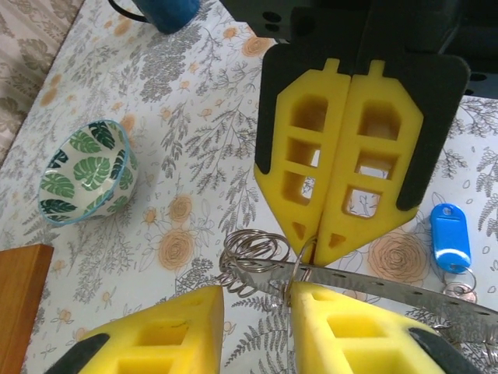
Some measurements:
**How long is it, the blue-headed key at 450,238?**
0.048 m

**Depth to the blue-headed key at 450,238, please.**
0.201 m

